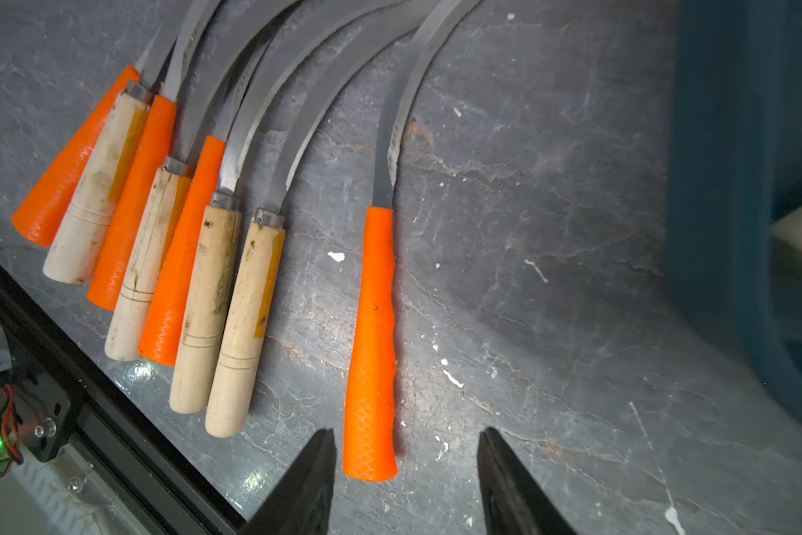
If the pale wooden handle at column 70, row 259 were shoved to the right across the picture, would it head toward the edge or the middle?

The middle

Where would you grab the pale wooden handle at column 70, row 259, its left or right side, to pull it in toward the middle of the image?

Right

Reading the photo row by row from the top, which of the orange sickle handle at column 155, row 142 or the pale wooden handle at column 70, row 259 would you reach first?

The orange sickle handle

